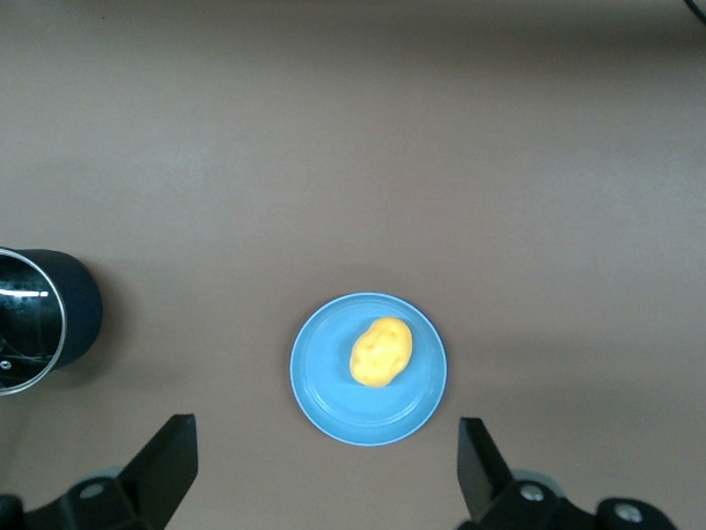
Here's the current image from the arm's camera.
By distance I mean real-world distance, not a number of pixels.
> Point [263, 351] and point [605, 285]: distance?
Around 18.1 inches.
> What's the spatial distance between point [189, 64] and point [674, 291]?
About 27.4 inches, straight-line.
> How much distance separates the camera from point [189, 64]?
Looks like 22.7 inches.
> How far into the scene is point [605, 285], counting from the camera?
Approximately 22.7 inches.
